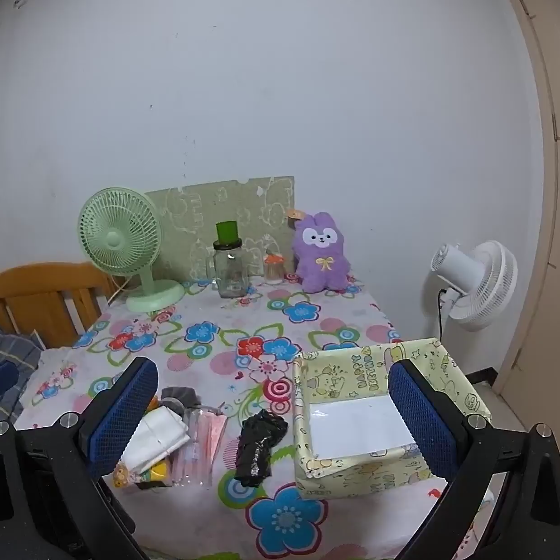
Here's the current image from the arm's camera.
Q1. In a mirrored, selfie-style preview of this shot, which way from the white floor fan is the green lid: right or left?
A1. right

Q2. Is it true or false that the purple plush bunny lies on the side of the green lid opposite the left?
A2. true

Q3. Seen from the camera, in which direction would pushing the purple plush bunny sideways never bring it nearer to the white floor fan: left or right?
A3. left

